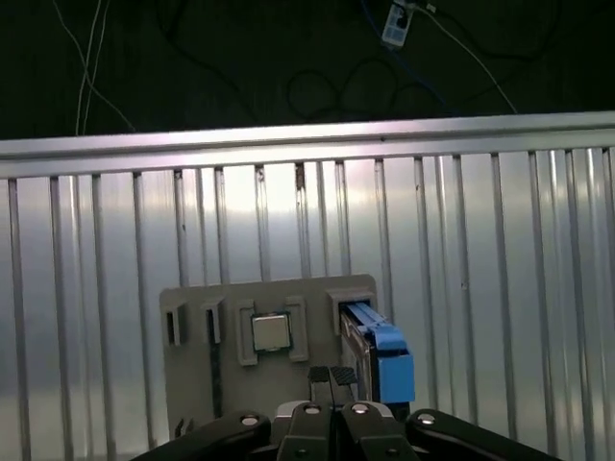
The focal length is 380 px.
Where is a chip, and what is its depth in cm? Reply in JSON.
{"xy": [270, 332], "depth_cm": 35.2}
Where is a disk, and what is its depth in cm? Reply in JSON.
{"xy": [381, 350], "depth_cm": 22.0}
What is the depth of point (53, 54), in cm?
119.1
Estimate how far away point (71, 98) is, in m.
1.188
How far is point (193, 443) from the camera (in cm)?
9.9
